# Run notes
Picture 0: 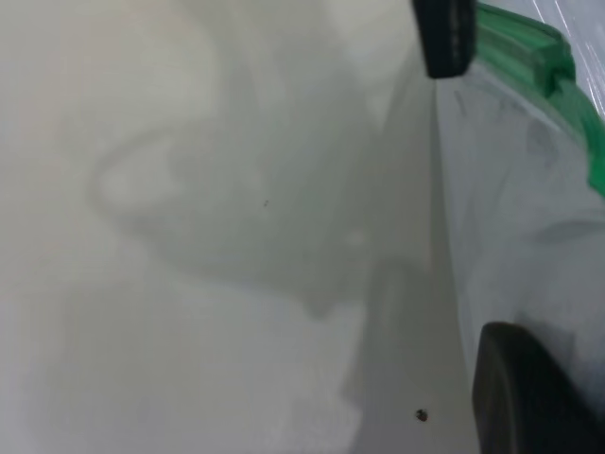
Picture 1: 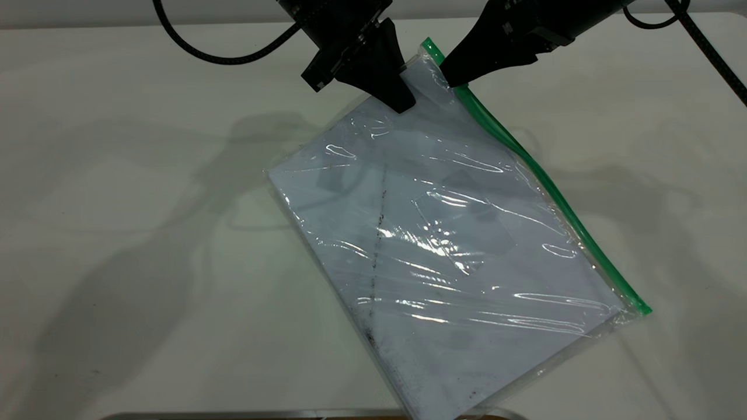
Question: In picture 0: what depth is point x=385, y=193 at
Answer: 29.1cm

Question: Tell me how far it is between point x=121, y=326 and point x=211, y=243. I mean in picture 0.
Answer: 5.5cm

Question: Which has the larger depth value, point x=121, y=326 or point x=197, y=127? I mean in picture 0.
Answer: Point x=197, y=127

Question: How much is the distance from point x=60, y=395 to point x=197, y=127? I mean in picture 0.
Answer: 14.6cm

